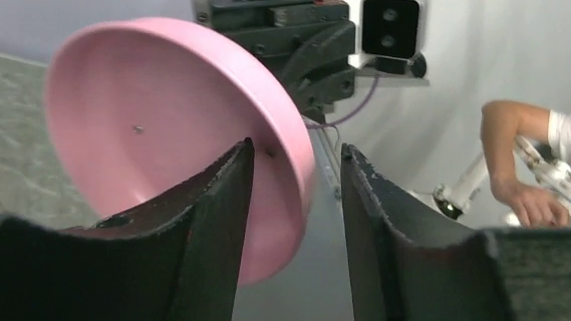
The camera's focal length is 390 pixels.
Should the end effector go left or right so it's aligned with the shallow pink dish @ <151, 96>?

left

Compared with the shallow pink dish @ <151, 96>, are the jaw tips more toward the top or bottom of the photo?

bottom

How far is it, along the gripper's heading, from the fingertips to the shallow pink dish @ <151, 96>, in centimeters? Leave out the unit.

2.7

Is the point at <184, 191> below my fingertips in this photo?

yes

